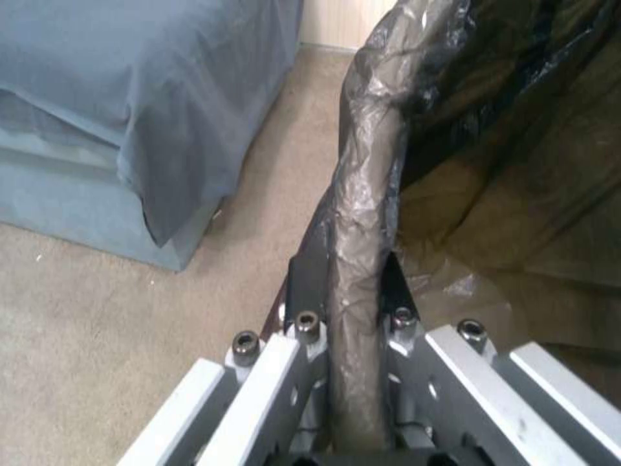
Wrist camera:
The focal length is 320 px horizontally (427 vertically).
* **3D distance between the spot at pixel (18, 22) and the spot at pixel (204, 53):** 21.3 centimeters
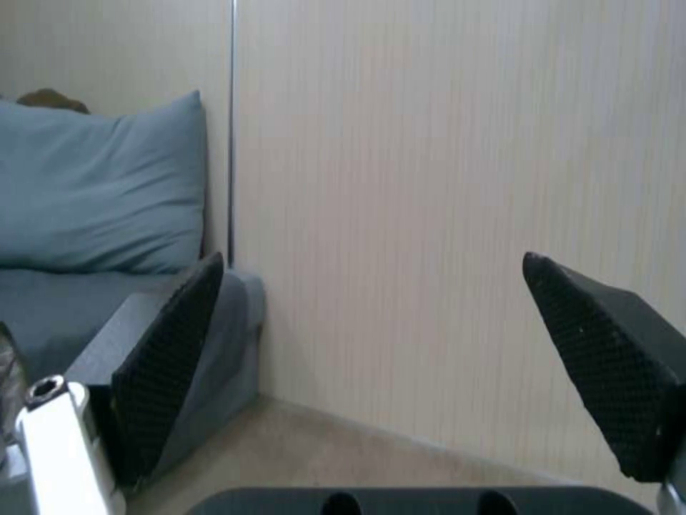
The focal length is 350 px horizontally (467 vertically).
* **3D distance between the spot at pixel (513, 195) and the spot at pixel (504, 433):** 41.9 centimeters
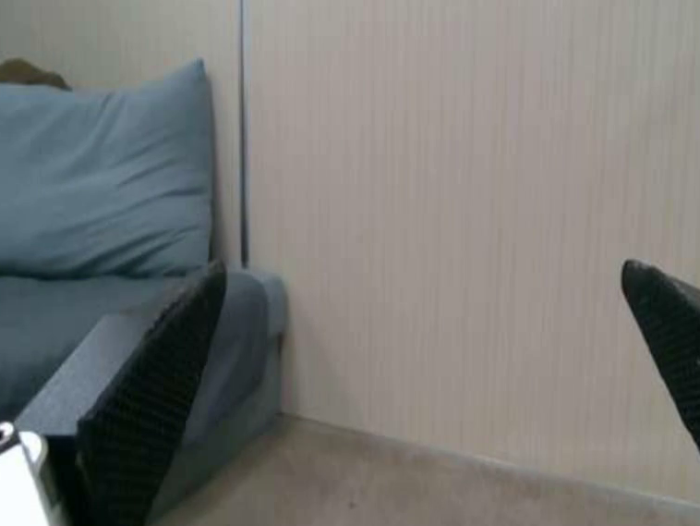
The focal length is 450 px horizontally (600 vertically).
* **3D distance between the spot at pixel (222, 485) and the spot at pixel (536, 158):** 83.0 centimeters
